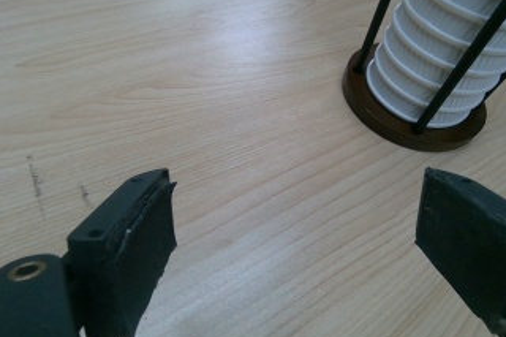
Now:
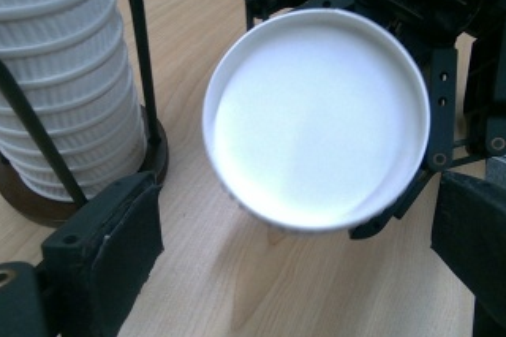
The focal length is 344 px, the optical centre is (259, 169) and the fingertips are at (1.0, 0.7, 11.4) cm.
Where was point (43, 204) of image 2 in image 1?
[382, 114]
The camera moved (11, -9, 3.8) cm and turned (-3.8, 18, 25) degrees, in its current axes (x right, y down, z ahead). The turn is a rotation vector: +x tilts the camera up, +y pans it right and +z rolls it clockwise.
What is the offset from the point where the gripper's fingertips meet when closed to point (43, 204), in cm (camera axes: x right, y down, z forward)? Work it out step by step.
Same point in image 1: (382, 114)
Lens distortion: small
With the camera's turn undone = (382, 114) rotated by (3.8, -18, -25) degrees = (235, 71)
Parallax in x = 235 − 43 = 192 px
Pixels from centre = 235 − 259 = -24 px
Depth = (focal length × move right − pixels from centre × move ahead) ÷ parallax = (344 × 11 − (-24) × 3.8) ÷ 192 = (3784 − (-91.2)) ÷ 192 = 3875.2 ÷ 192 = 20.2 cm
Right of the camera = (x − centre x) × depth ÷ focal length = (43 − 259) × 20.2 ÷ 344 = -12.7 cm
Down from the camera = (y − centre y) × depth ÷ focal length = (204 − 169) × 20.2 ÷ 344 = 2.1 cm
From the fingertips = (right, down, depth) − fingertips = (-12.7, 2.1, 20.2) − (1.0, 0.7, 11.4) = (-13.7, 1.4, 8.8) cm
Would the fingertips close on that exact spot? no
